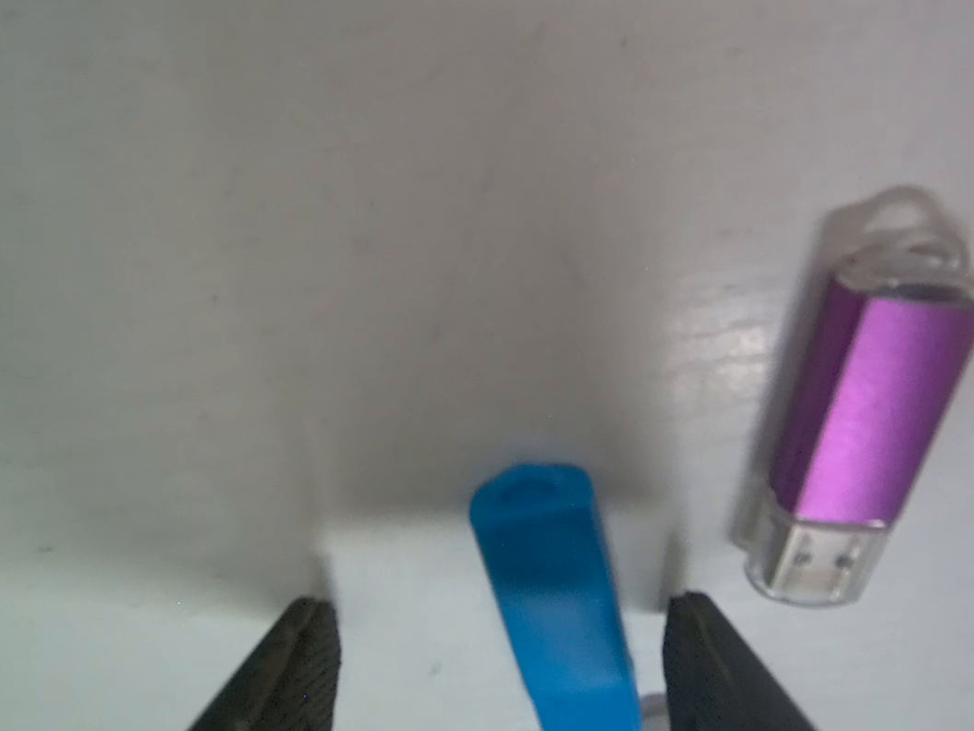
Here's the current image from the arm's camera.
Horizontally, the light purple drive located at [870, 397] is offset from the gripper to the right.
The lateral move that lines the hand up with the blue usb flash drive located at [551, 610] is 0.2 in right.
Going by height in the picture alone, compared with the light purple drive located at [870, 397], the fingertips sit lower.
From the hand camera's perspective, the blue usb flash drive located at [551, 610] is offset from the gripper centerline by 0.3 in up.
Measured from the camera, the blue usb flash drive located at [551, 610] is 3.5 in away.
